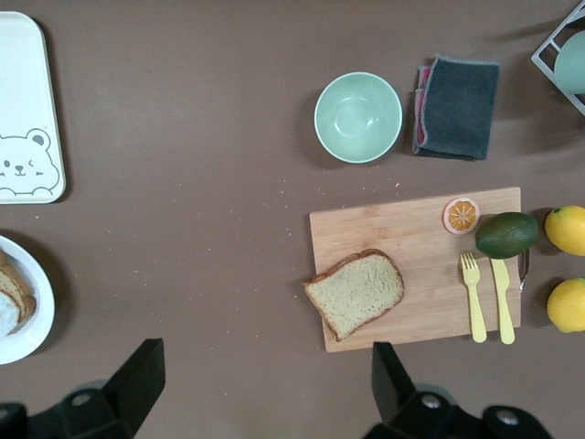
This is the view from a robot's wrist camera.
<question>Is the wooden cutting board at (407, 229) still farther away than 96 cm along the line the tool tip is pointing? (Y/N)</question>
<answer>N.</answer>
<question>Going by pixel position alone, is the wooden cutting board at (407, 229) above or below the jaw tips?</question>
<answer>The wooden cutting board at (407, 229) appears above the jaw tips in the 2D image.</answer>
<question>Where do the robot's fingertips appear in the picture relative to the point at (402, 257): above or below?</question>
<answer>In the picture, the robot's fingertips are below the point at (402, 257).</answer>
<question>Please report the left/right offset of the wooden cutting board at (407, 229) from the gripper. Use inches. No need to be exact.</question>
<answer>7 in right or so.</answer>
